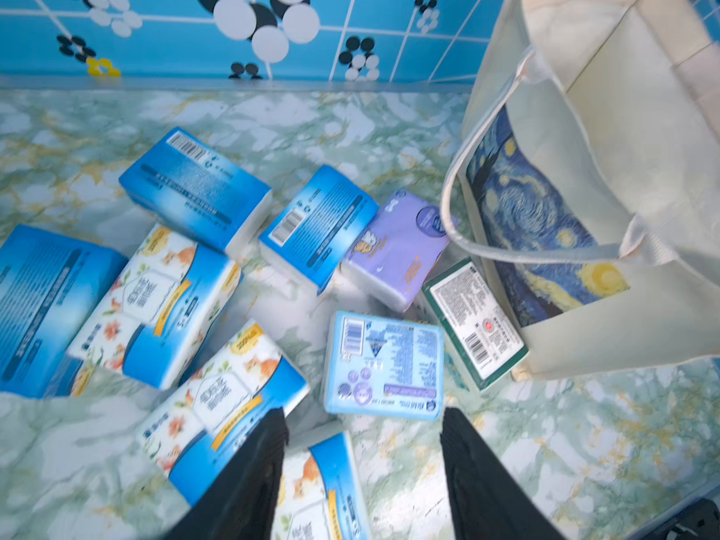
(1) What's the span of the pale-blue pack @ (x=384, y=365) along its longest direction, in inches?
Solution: It measures roughly 5.6 inches.
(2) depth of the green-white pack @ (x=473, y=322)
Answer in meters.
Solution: Roughly 0.391 meters.
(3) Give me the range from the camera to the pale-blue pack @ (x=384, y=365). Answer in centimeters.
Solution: Approximately 34.4 centimeters.
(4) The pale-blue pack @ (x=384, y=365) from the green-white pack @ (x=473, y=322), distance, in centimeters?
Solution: Looks like 13.2 centimeters.
